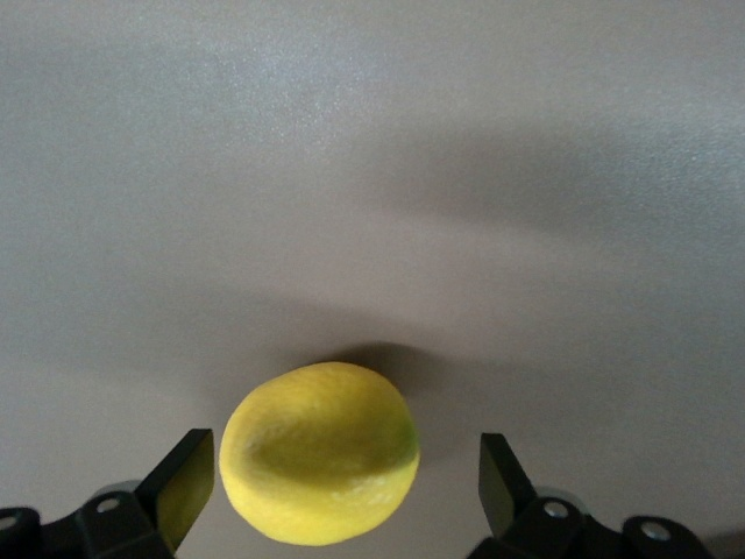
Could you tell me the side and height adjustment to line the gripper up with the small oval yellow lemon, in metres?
Left by 0.008 meters and up by 0.010 meters
